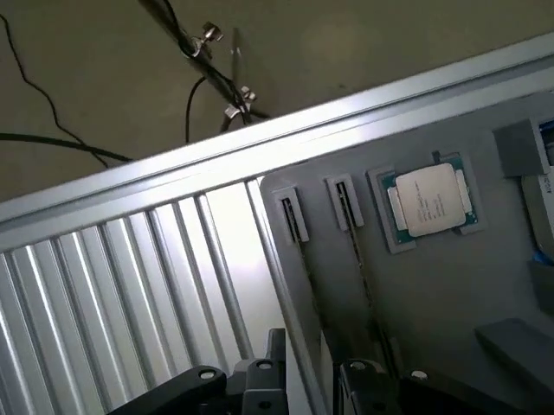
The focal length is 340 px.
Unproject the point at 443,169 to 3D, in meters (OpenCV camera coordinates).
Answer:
(0.107, -0.027, 0.217)

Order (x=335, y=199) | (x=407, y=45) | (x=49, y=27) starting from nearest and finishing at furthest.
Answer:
(x=335, y=199) → (x=407, y=45) → (x=49, y=27)

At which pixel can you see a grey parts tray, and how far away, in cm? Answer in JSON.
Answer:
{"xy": [451, 293], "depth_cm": 23.3}

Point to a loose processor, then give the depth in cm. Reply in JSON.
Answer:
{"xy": [430, 201], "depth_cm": 21.9}

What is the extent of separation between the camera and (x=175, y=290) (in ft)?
0.864

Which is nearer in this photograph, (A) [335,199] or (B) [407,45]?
(A) [335,199]

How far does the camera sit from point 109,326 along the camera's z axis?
26.6 cm

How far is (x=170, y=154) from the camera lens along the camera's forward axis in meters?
0.253

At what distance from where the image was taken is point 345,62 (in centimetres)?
106.4

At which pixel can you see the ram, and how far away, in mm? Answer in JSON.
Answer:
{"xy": [292, 220], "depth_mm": 217}

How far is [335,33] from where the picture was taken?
1.064 metres

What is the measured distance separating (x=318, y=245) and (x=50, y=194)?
0.210 meters

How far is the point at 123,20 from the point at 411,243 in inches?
49.06

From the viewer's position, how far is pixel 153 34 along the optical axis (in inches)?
43.27

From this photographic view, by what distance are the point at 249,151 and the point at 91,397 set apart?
23.2cm

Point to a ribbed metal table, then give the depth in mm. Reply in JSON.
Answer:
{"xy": [112, 284], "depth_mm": 263}

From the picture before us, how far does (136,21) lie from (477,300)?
125.9 centimetres

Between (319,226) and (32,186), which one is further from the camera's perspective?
(32,186)

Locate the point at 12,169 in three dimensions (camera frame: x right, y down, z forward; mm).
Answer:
(-900, -143, 1150)

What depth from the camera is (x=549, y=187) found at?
195 mm

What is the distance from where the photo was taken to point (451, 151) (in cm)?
21.9
